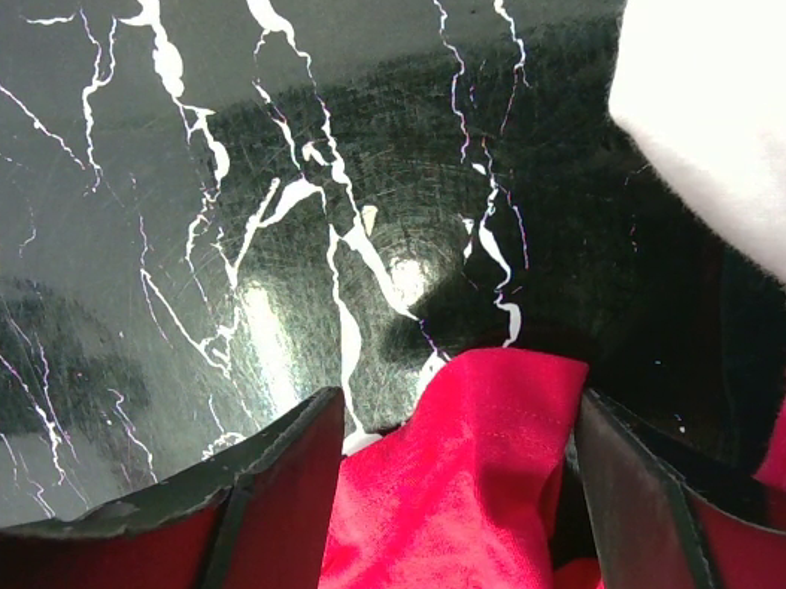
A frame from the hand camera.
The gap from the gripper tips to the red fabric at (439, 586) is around 5.8 centimeters.
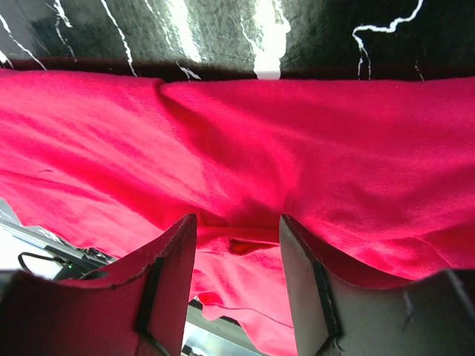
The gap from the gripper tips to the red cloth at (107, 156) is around 10.7 centimeters.
